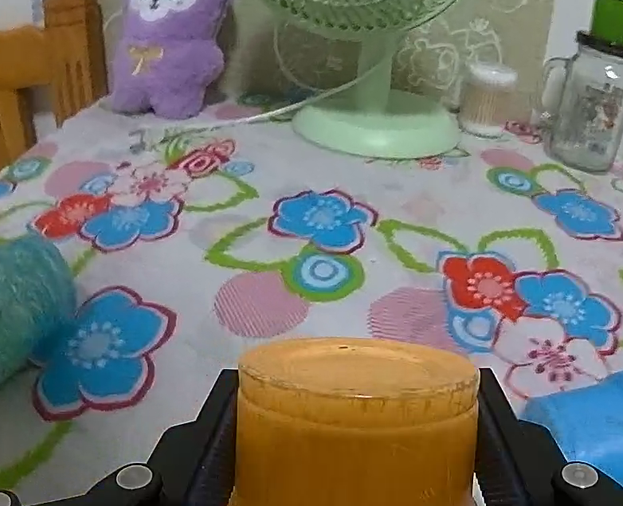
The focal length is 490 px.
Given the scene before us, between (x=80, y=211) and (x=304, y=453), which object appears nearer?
(x=304, y=453)

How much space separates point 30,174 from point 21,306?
0.256 metres

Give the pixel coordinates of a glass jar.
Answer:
(595, 103)

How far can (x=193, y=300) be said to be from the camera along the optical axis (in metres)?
0.269

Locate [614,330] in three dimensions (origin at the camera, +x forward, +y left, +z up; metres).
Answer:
(0.253, -0.182, -0.047)

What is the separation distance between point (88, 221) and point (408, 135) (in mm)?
290

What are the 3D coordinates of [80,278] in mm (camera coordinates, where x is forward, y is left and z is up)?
(282, 144, -15)

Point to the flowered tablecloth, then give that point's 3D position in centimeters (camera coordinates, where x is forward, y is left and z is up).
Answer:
(280,270), at (29.5, 1.8, -1.1)

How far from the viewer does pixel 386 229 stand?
0.336 metres

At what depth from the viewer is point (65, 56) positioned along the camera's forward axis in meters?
0.540

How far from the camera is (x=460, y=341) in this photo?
9.75 inches

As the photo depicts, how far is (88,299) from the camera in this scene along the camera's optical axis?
0.876 ft

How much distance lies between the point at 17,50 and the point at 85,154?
28.1cm

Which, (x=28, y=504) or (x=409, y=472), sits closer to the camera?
(x=409, y=472)

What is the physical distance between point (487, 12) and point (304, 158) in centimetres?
30.0

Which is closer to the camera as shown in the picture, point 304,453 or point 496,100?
point 304,453

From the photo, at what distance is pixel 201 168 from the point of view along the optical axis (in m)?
0.411

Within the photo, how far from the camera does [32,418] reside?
0.639ft

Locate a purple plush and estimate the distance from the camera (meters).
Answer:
(177, 23), 0.467 meters

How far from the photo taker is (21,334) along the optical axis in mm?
197
